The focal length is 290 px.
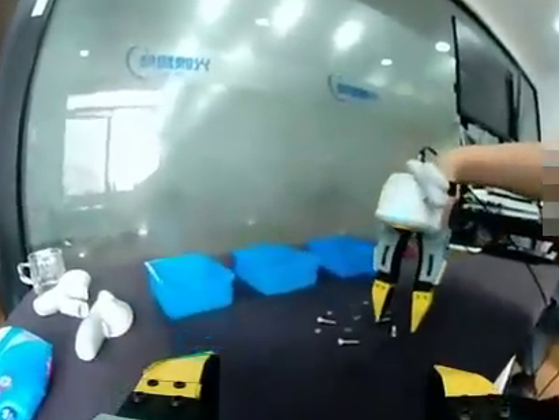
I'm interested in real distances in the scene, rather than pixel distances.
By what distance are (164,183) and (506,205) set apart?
1.001 metres

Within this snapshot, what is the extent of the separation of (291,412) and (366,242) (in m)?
0.490

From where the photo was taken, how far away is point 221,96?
29.71 inches

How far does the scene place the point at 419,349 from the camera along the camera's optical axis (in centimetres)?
28.1

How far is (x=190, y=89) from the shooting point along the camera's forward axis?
711mm

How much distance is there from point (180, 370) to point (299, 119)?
866mm

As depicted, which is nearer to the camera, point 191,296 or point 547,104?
point 191,296

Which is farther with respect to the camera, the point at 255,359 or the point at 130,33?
the point at 130,33

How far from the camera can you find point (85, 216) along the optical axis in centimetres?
61.5

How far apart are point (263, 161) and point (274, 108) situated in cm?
16.6

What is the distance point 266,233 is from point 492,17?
2.426 m

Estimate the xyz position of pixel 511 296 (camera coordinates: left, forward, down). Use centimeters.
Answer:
(-41.2, 37.7, 14.9)

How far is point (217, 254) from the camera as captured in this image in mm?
782

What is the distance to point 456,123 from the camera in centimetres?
133.4

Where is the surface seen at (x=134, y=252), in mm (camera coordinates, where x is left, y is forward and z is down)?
(386, 689, 102)

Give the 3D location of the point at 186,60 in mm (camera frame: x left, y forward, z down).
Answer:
(267, 692, -409)

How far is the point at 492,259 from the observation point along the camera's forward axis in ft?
1.970

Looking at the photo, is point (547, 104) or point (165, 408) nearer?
point (165, 408)

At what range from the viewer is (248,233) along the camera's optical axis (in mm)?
842

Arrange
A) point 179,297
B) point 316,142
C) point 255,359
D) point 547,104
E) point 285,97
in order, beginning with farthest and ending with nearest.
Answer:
1. point 547,104
2. point 316,142
3. point 285,97
4. point 179,297
5. point 255,359

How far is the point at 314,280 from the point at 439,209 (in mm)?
297

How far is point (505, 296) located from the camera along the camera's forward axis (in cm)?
38.3

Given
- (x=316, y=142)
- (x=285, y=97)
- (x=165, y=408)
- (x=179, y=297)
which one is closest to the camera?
(x=165, y=408)
